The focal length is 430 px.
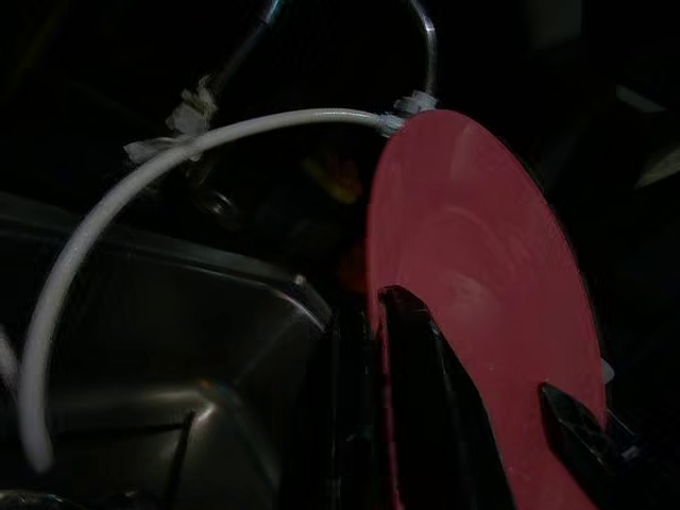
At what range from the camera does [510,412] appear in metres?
0.17

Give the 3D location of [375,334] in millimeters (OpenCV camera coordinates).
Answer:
(7, 17, 86)

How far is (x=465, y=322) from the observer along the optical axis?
0.17 meters

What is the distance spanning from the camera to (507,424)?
0.17 m

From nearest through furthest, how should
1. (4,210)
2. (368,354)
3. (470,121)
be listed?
1. (368,354)
2. (470,121)
3. (4,210)

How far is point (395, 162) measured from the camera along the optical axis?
13.4 cm

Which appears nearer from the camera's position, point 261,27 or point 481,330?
point 481,330

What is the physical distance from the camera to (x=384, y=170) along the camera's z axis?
11.9 centimetres

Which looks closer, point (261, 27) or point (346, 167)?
point (261, 27)

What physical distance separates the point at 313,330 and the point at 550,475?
41.0 centimetres

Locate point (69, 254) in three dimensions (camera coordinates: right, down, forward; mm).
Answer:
(-166, 4, 260)

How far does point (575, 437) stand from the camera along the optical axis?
0.576 feet

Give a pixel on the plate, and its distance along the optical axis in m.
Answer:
(478, 276), 0.189 m

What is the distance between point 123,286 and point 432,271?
0.33 meters

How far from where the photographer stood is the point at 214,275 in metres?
0.47

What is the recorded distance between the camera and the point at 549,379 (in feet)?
0.65

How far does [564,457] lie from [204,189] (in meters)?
0.44

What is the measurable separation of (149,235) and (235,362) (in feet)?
0.78
